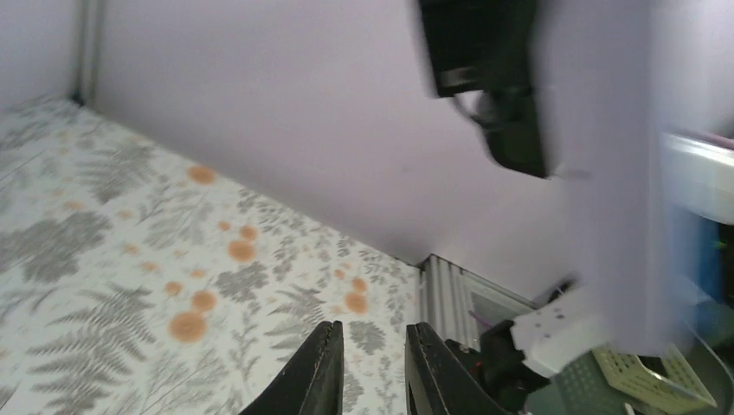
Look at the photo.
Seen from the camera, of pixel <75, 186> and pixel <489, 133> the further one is pixel <75, 186>.
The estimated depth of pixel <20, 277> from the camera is 39.3 centimetres.
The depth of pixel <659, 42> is 7.4 centimetres.
